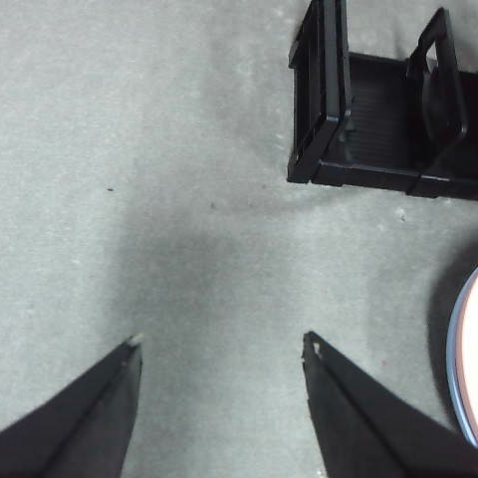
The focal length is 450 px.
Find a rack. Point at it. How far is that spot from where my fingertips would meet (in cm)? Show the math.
Where the fingertips would meet: at (227, 348), depth ≈ 12.3 cm
Rack: at (365, 100), depth ≈ 37.0 cm
Forward = object depth - fingertip depth = 37.0 - 12.3 = 24.7 cm
Right of the fingertips ≈ 11.5 cm
Down from the fingertips ≈ -14.3 cm
Straight-line distance = sqrt(forward^2 + right^2 + down^2) = sqrt(24.7^2 + 11.5^2 + (-14.3)^2) = 30.8 cm
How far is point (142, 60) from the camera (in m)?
0.359
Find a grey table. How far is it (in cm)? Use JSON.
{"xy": [48, 149], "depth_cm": 32.0}
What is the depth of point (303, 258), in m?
0.321
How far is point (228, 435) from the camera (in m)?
0.273
